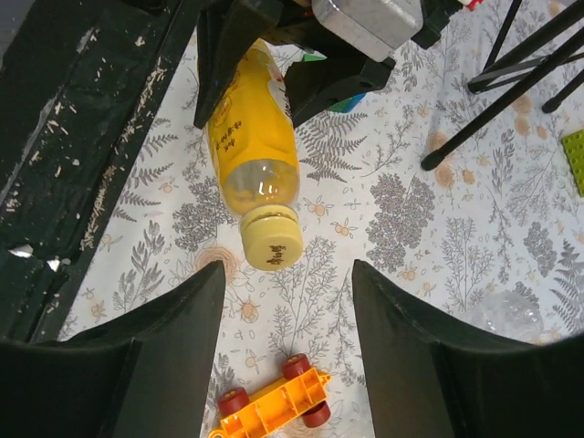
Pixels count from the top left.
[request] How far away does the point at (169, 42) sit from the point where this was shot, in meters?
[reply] 0.394
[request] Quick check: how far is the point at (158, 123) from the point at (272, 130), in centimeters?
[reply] 20.6
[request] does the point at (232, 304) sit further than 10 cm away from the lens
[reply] yes
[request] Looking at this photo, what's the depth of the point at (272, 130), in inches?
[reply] 8.2
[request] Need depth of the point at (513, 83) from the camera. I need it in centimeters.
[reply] 53.7
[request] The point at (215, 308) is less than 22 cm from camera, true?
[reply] yes
